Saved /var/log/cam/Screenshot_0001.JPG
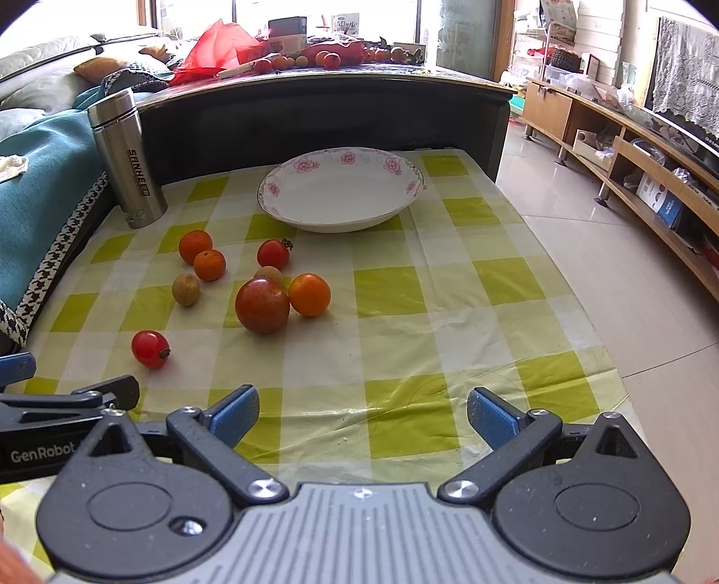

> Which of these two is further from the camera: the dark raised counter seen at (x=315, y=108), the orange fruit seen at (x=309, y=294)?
The dark raised counter
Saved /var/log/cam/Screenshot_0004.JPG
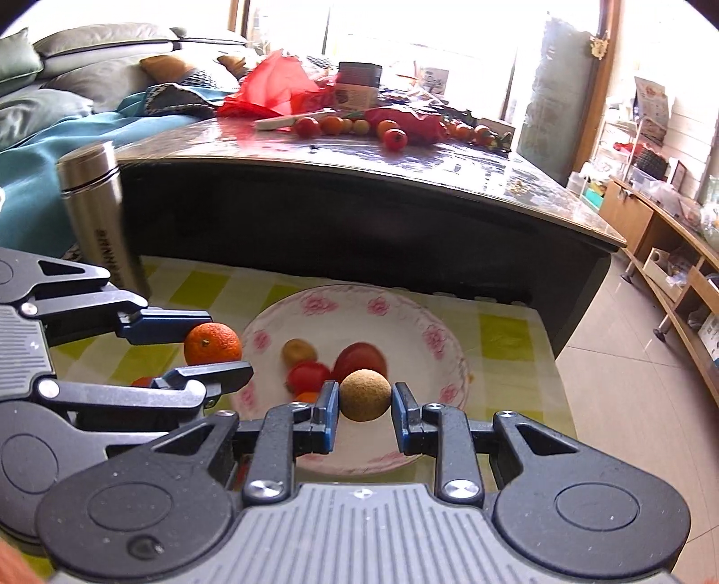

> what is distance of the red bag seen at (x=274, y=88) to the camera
48.5 centimeters
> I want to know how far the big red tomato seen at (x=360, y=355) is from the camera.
23.4 centimeters
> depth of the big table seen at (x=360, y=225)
31.8 centimeters
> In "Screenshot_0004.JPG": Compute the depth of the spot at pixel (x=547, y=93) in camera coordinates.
187.6 centimeters
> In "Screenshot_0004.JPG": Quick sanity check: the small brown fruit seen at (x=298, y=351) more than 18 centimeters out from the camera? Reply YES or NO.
YES
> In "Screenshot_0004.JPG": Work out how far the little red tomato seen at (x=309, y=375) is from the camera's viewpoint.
23.7 centimeters
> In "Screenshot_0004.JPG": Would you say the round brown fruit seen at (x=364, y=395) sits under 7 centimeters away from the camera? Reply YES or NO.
NO
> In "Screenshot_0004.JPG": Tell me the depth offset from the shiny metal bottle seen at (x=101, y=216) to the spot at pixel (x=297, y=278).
13.5 centimeters
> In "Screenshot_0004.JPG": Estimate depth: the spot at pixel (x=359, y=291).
31.0 centimeters
